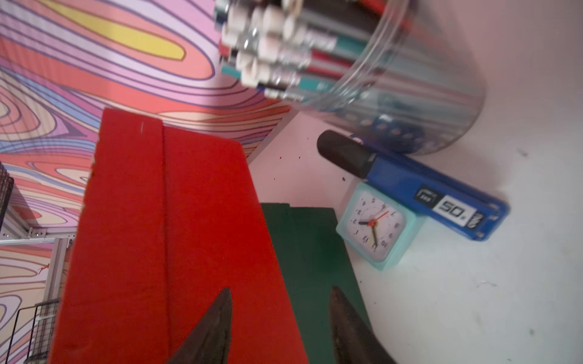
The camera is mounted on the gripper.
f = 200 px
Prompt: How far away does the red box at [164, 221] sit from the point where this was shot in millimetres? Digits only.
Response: 141

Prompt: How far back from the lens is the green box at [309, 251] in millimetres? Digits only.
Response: 204

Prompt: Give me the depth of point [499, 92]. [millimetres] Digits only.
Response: 155

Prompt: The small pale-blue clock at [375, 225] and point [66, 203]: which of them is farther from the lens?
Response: point [66, 203]

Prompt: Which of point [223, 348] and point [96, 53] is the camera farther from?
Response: point [96, 53]

